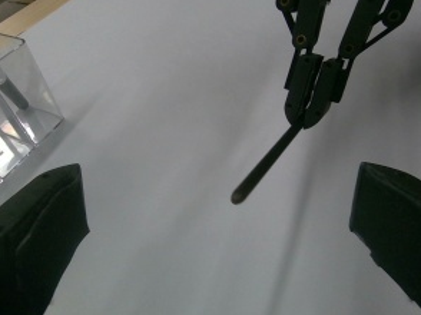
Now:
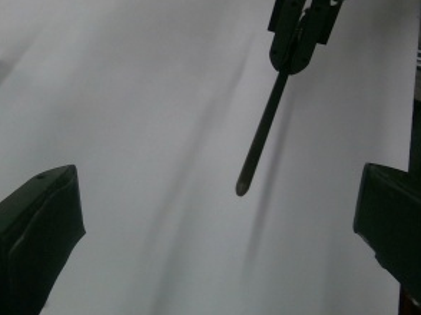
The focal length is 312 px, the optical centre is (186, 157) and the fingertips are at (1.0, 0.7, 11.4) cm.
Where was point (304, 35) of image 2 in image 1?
[317, 89]
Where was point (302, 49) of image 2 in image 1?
[316, 103]
